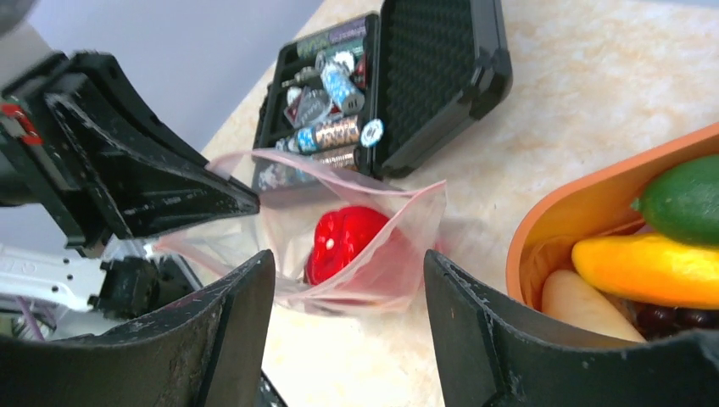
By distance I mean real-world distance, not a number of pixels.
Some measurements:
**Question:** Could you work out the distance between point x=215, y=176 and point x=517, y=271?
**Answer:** 21.1 cm

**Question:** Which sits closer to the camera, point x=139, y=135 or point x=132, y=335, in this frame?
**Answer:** point x=132, y=335

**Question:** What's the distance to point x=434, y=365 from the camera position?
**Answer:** 41.3 cm

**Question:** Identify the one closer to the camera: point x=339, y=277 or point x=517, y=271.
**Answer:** point x=339, y=277

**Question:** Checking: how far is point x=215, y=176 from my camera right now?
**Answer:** 22.8 cm

